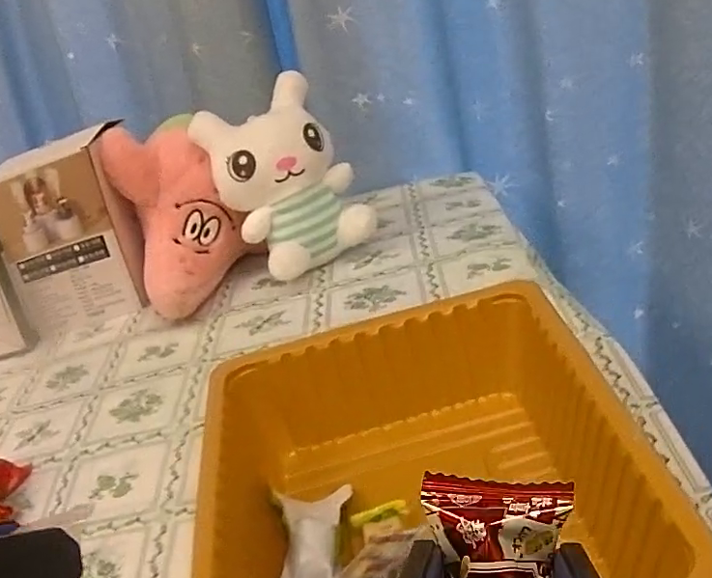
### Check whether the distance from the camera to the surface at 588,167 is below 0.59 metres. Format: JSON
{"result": false}

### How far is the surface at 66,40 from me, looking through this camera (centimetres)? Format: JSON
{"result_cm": 93.2}

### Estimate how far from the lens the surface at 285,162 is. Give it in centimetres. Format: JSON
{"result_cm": 67.7}

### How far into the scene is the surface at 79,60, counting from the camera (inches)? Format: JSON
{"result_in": 37.3}

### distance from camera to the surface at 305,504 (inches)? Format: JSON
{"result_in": 15.4}

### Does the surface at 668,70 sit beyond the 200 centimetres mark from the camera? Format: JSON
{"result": false}

